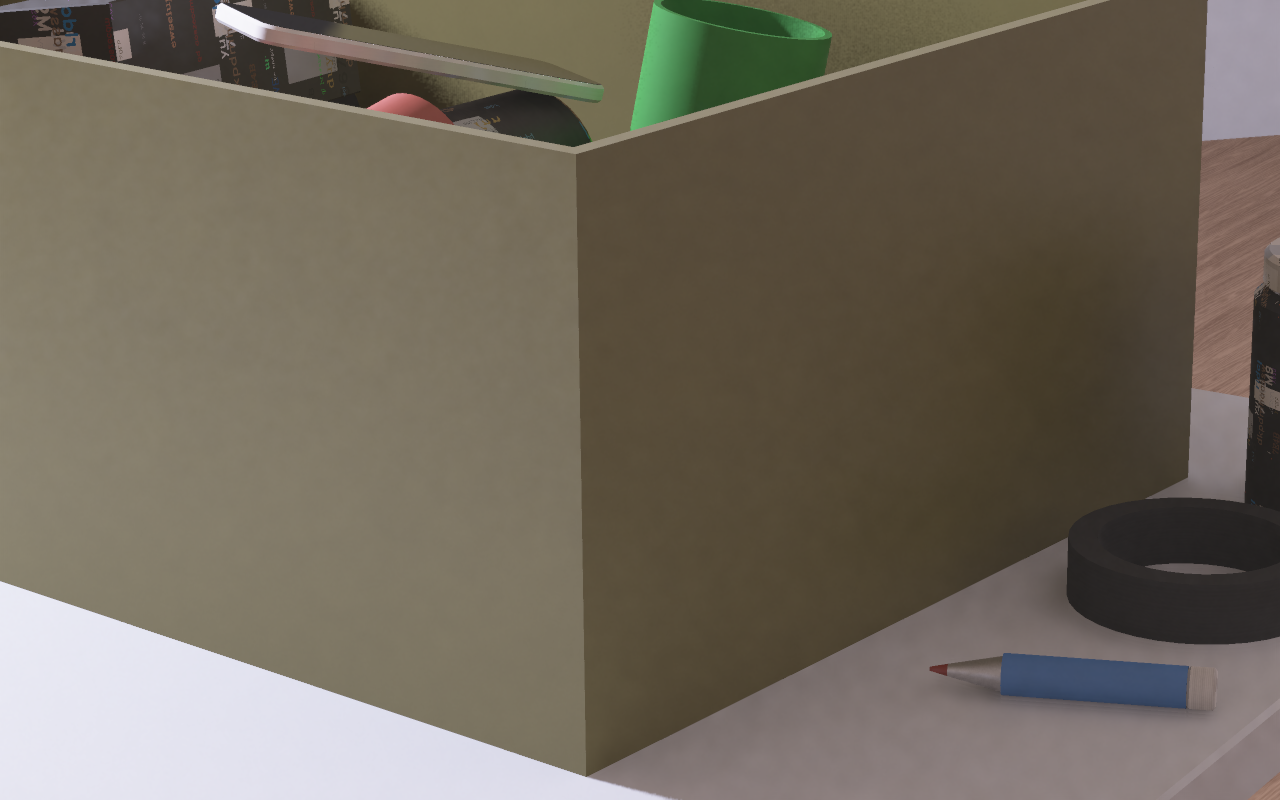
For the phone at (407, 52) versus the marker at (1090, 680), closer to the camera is the marker.
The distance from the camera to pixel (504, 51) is 1.64 metres.
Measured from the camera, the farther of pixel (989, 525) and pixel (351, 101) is pixel (351, 101).
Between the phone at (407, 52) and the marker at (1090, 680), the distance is 0.41 metres.
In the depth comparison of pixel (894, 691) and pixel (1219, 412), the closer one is pixel (894, 691).
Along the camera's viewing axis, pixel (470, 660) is 1.19 metres out.
